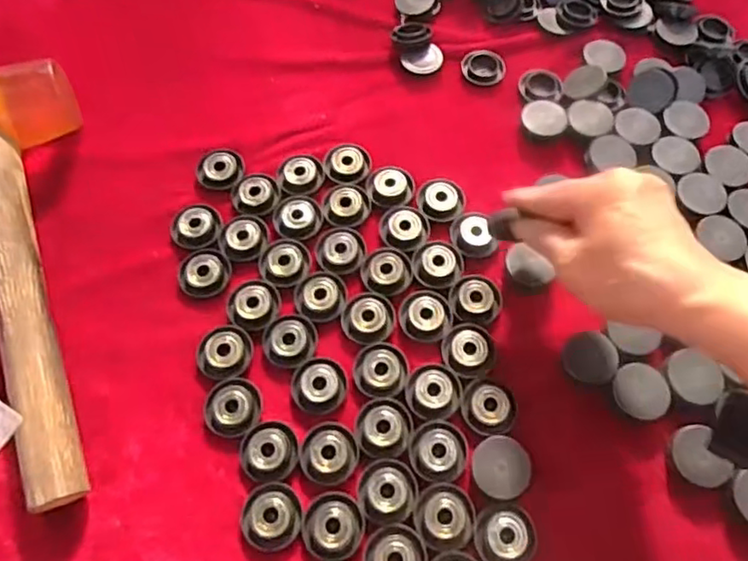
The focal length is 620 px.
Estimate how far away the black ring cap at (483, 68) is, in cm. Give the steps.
Edges: (460, 68), (505, 68)
True size ≈ 3.6 cm
Size in pixels = 505 − 460 = 45 px
Distance = focal length × true size ÷ size in pixels = 620 × 3.6 ÷ 45 = 49.6 cm
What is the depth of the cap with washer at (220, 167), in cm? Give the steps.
Edges: (196, 170), (244, 170)
True size ≈ 3.4 cm
Size in pixels = 244 − 196 = 48 px
Distance = focal length × true size ÷ size in pixels = 620 × 3.4 ÷ 48 = 43.9 cm
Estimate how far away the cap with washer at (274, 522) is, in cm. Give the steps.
Edges: (271, 483), (271, 553)
True size ≈ 3.8 cm
Size in pixels = 553 − 483 = 70 px
Distance = focal length × true size ÷ size in pixels = 620 × 3.8 ÷ 70 = 33.7 cm
